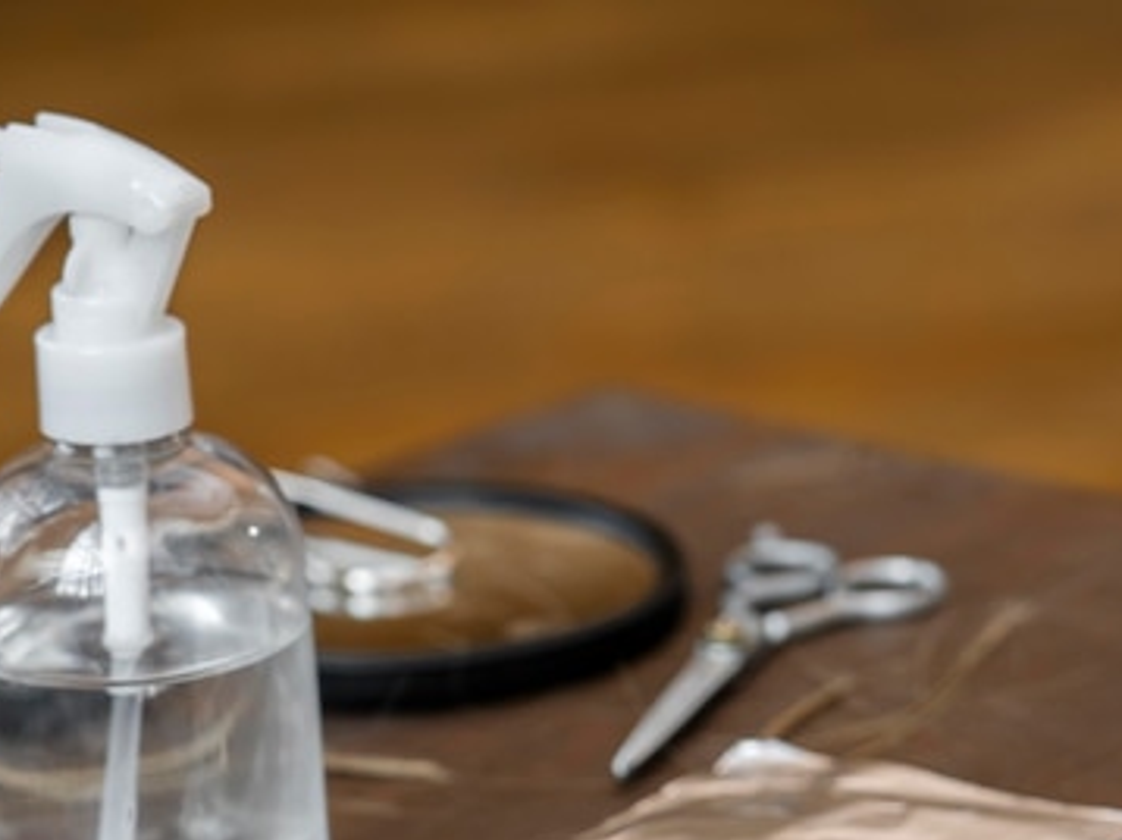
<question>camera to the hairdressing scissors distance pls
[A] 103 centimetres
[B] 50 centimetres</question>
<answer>[A] 103 centimetres</answer>
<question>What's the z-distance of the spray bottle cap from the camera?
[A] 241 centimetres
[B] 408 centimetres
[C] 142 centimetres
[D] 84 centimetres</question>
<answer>[D] 84 centimetres</answer>
